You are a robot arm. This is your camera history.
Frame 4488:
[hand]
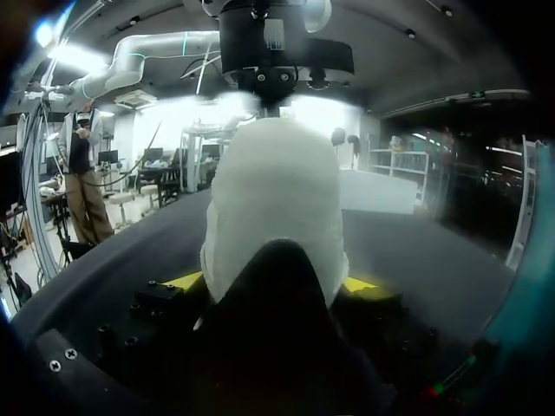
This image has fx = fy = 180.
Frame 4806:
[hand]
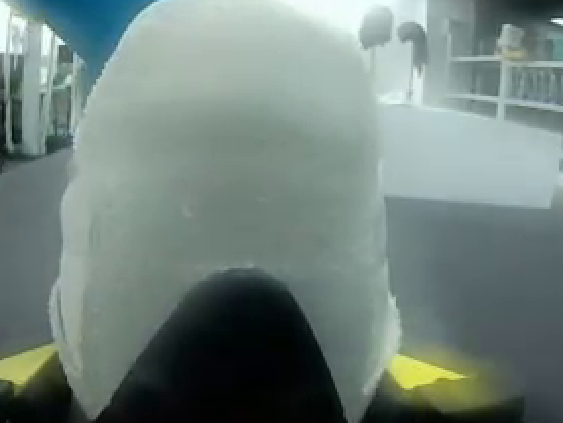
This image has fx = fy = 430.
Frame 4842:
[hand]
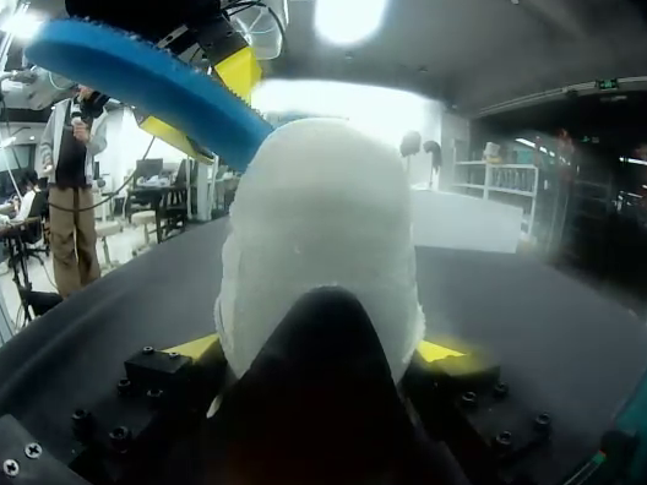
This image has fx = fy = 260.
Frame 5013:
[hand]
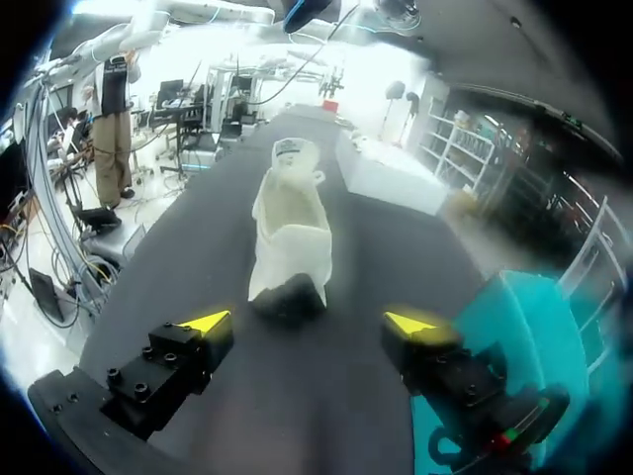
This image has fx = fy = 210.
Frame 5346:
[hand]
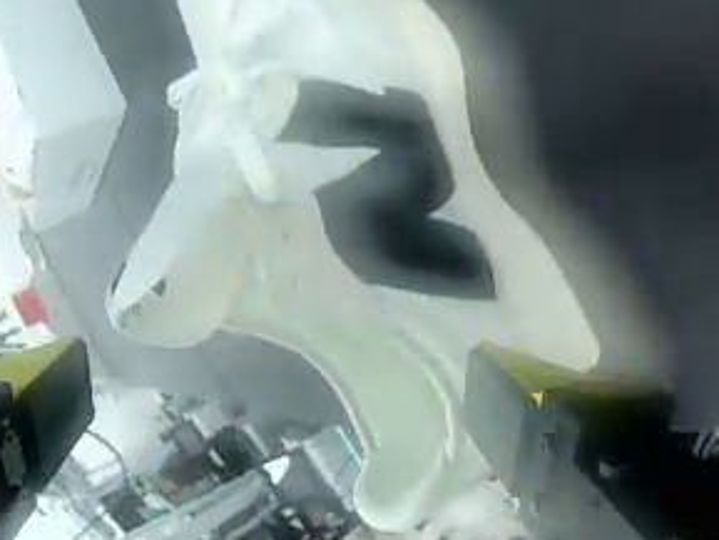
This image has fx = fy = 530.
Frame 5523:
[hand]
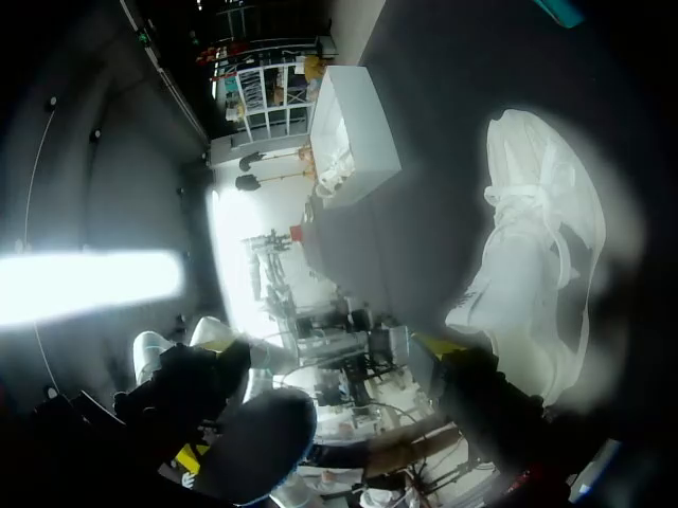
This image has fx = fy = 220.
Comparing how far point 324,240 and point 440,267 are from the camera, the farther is point 324,240.
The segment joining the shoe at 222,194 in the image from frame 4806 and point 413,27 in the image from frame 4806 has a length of 517 centimeters.
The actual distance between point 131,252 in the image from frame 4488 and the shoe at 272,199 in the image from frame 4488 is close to 20 centimeters.
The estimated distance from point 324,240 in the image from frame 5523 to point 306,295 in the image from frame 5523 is 315 centimeters.
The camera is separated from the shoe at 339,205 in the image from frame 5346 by 18 centimeters.
